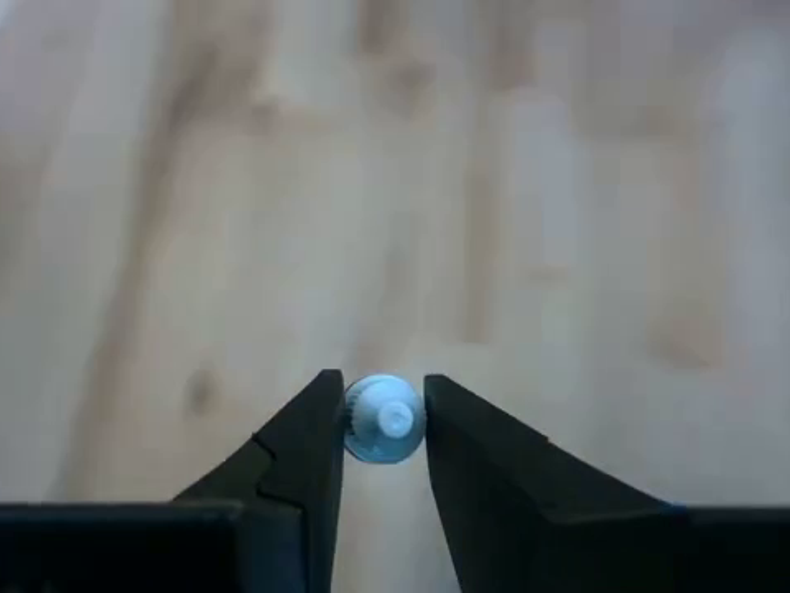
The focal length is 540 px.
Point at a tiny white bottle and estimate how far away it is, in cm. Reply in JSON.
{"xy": [379, 422], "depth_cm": 9.3}
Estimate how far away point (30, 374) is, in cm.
21.7
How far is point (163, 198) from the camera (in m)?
0.25
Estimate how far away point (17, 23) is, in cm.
26.1
